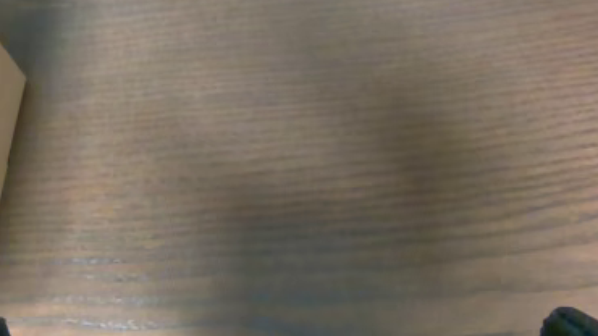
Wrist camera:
1. Estimate the real-world distance between the spot at x=514, y=16 and the spot at x=364, y=283. (in mm) Format: JSON
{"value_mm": 163}
2. Check: the spot at x=83, y=36 nearer than 600 mm to camera? Format: JSON
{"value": true}
3. What's the depth of the spot at x=364, y=283 in this frame (mm)? Format: JSON
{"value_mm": 221}
4. Which one is closer to the lens, the spot at x=309, y=323 or the spot at x=319, y=126, in this image? Format: JSON
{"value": "spot at x=309, y=323"}
5. Compute the depth of the spot at x=475, y=146 in camera coordinates. (in mm) Format: JSON
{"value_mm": 248}
6. distance from camera to the spot at x=230, y=178 (mm)? Format: JSON
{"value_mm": 235}
7. please estimate depth for the spot at x=514, y=16
(in mm) Format: JSON
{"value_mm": 279}
8. How far are the spot at x=475, y=146 and the spot at x=309, y=323 from each other (mm)? Format: JSON
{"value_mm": 112}
